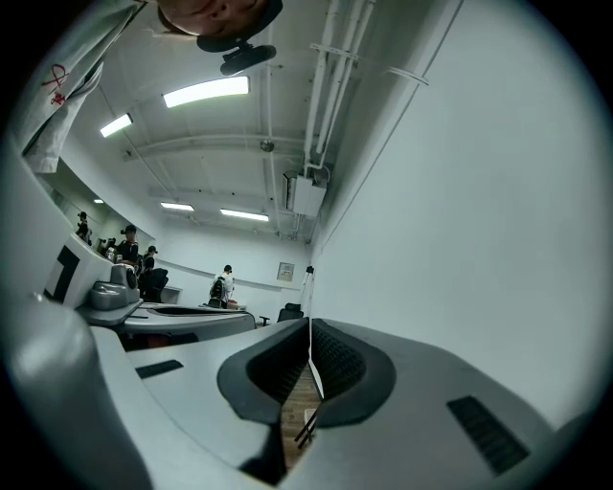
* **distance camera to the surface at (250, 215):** 3438 millimeters.
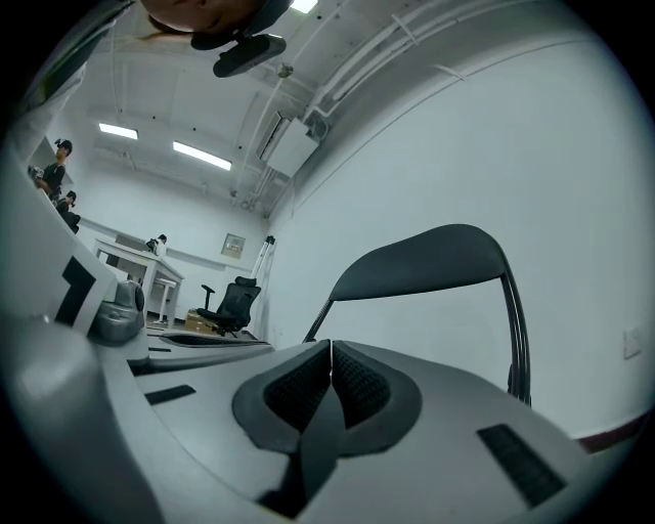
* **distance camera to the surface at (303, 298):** 1558 millimeters.
